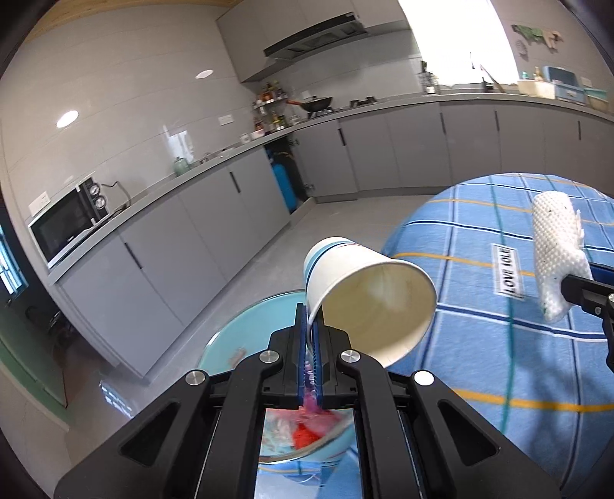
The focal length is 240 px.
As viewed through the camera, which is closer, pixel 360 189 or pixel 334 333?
pixel 334 333

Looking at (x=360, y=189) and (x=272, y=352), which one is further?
(x=360, y=189)

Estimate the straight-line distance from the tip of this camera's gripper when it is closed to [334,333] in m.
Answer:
0.04

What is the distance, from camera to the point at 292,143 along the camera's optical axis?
78.31 inches

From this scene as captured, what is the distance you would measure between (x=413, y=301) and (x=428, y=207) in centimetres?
28.8

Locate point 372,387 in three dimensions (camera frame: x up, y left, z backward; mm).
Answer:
(-41, -20, -62)

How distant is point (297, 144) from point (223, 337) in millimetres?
1996

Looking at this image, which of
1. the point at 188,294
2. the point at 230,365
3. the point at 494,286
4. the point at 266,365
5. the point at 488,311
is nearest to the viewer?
the point at 266,365

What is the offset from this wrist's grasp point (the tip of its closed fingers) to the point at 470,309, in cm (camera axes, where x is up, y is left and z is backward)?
(-1.9, -15.2, -4.8)

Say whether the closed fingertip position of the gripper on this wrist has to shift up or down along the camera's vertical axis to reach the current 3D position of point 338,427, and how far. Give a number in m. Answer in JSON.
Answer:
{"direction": "down", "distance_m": 0.105}

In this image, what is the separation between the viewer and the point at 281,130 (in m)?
1.82

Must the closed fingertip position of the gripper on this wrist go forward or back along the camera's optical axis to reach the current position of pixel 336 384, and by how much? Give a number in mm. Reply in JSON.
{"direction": "back", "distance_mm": 62}

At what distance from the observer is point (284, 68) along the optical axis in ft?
6.67

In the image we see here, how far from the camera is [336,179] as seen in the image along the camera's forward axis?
2.03m

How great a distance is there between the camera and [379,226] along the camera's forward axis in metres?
1.57

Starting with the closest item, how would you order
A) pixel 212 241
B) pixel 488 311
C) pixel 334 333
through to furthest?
pixel 334 333 < pixel 488 311 < pixel 212 241

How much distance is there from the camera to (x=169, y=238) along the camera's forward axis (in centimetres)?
107.5

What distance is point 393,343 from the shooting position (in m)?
0.13

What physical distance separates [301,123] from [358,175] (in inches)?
26.70

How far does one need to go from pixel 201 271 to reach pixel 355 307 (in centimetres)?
127.5

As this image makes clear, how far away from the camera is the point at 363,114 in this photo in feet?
5.11

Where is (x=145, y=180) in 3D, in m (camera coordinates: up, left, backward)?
(0.522, 1.186, -1.379)

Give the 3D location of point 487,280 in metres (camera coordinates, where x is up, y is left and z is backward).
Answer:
(-0.030, -0.192, -0.199)

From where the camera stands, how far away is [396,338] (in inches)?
5.19

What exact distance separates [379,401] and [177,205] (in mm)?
1300

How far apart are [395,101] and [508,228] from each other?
1575 millimetres

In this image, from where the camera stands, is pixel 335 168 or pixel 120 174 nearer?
pixel 120 174
